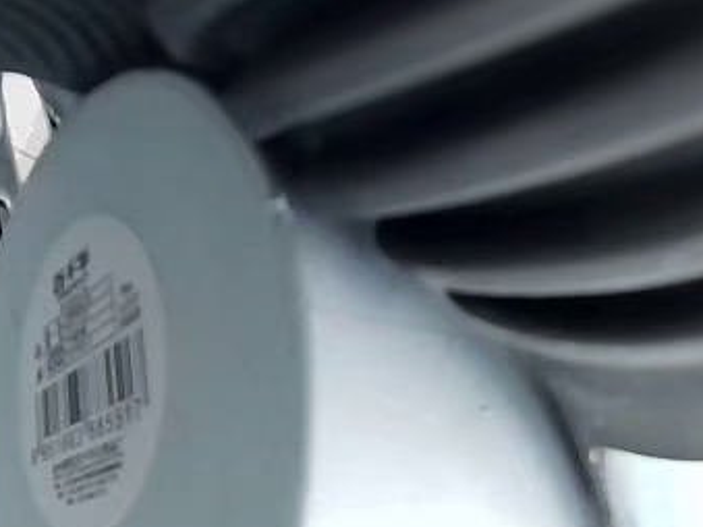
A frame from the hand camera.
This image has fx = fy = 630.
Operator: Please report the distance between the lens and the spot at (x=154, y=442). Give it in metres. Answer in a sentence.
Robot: The spot at (x=154, y=442) has a depth from the camera of 0.068 metres.
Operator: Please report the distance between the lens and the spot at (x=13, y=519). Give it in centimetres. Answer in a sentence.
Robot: From the lens, the spot at (x=13, y=519) is about 8.7 centimetres away.
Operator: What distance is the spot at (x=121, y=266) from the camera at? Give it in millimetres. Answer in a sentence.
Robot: The spot at (x=121, y=266) is at a depth of 75 millimetres.
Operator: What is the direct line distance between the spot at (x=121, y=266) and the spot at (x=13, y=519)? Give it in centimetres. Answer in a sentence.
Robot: The Euclidean distance from the spot at (x=121, y=266) to the spot at (x=13, y=519) measures 4.7 centimetres.
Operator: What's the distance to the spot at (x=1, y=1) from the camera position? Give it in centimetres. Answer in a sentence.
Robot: The spot at (x=1, y=1) is at a depth of 6.6 centimetres.
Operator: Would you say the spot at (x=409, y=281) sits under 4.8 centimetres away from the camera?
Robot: nope
